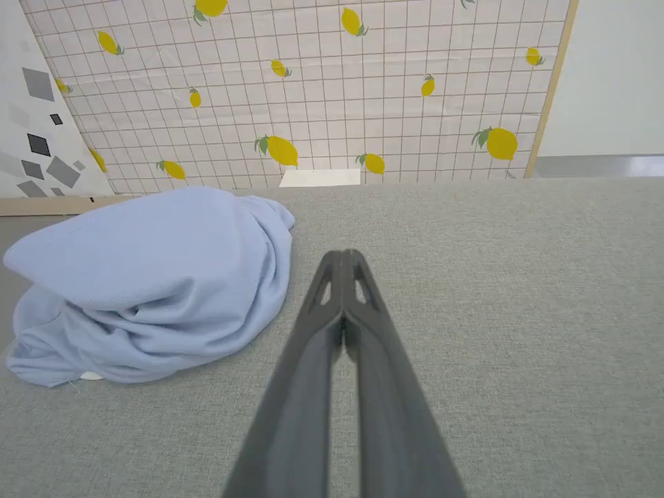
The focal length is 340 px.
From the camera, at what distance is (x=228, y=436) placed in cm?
21.3

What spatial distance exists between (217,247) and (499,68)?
0.831 m

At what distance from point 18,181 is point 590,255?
5.023 ft

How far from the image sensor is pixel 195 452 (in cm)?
20.8

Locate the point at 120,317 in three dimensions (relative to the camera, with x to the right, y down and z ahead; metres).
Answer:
(-0.147, 0.048, 0.233)

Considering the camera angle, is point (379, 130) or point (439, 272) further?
point (379, 130)

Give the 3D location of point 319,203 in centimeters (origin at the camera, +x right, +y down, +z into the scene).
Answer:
(-1.5, -5.7, 41.3)

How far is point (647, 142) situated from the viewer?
40.42 inches

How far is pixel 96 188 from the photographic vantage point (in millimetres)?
1087

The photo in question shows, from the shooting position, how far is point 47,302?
0.263 meters

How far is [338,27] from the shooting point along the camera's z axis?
74.6 cm

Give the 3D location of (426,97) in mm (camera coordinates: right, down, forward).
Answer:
(236, -380, 832)

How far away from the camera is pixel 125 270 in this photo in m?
0.226

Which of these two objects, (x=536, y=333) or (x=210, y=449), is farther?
(x=536, y=333)

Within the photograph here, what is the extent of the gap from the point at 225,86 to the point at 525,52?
72.3 cm

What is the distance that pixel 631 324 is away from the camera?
24.3 centimetres

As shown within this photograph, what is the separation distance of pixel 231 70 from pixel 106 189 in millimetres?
611

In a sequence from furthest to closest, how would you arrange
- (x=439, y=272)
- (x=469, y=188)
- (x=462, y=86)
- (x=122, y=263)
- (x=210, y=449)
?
(x=462, y=86) → (x=469, y=188) → (x=439, y=272) → (x=122, y=263) → (x=210, y=449)

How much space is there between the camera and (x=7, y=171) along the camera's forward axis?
1066 mm

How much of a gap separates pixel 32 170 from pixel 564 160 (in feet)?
5.710

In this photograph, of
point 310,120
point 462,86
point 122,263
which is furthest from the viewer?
point 310,120

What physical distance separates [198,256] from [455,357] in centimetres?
19.2

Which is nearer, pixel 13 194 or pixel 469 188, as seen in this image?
pixel 469 188
